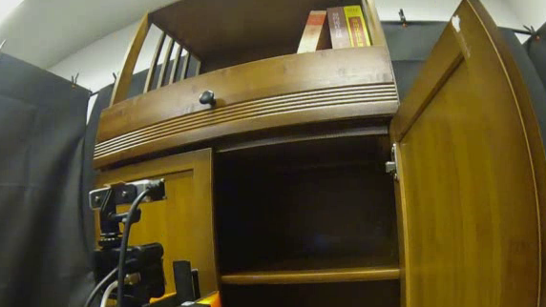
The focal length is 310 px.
- farther from camera: the spot at (216, 234) or the spot at (441, 216)?
- The spot at (216, 234) is the more distant one.
- Given the spot at (518, 173) and the spot at (393, 109), return the one closer to the camera.
- I'd say the spot at (518, 173).
- does the spot at (213, 54) sit further than 600 mm away from the lens
(yes/no)
- yes
